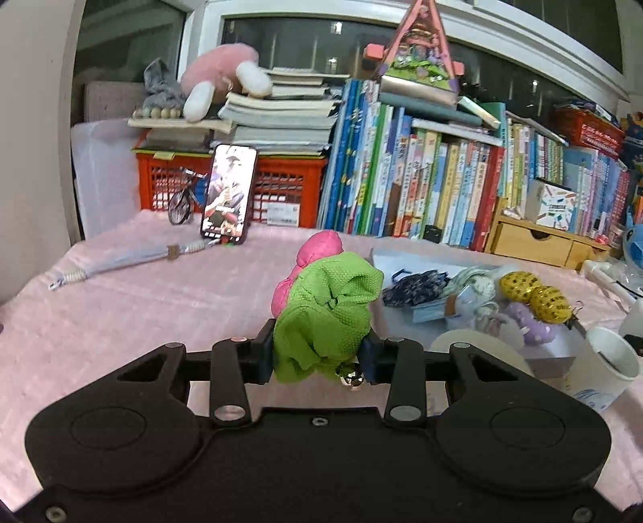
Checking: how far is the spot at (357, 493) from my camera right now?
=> About 3.8 cm from the camera.
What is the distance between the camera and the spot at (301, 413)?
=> I'd estimate 6.1 cm.
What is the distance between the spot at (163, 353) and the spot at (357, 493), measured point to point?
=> 7.3 cm
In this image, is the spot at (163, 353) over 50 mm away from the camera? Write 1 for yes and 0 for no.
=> 1
